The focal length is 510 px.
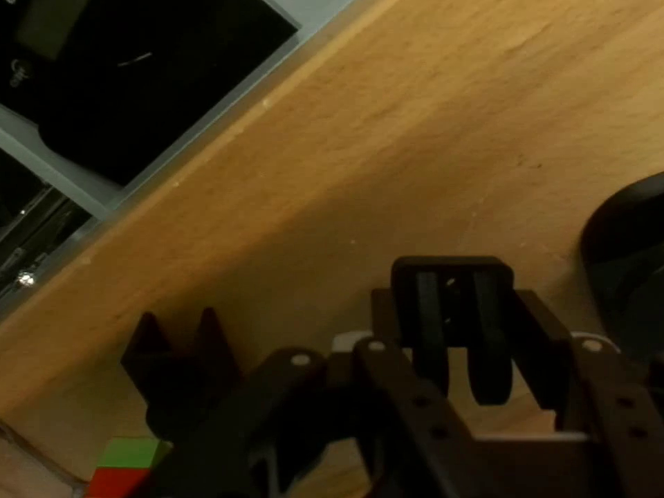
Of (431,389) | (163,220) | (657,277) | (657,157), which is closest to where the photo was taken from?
(431,389)

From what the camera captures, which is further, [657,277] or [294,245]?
[294,245]

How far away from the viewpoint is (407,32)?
169 mm

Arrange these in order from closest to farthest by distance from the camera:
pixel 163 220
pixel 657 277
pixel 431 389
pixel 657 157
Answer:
pixel 431 389, pixel 657 277, pixel 657 157, pixel 163 220

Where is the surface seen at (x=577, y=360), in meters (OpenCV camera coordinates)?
(0.059, 0.027, 0.118)

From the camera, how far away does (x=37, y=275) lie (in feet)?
0.933

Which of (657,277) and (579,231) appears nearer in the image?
(657,277)

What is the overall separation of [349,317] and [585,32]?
0.155 m

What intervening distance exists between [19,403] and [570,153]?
0.320 meters

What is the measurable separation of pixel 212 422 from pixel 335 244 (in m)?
0.132

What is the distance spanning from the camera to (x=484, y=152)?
0.631 feet

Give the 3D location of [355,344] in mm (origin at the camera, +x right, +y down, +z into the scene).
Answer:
(6, 24, 128)

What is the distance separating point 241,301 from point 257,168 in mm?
73

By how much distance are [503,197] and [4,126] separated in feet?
0.935

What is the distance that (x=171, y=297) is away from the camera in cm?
24.6

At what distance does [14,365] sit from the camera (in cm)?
28.3

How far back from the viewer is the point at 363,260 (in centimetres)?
22.7

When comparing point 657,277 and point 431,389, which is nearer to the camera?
point 431,389

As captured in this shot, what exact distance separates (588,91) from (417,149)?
6.3cm

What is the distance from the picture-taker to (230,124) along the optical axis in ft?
0.648

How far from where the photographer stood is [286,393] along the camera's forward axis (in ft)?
0.346

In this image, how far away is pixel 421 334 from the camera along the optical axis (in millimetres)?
158

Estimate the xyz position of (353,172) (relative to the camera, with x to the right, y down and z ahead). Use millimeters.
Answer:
(9, -30, 201)
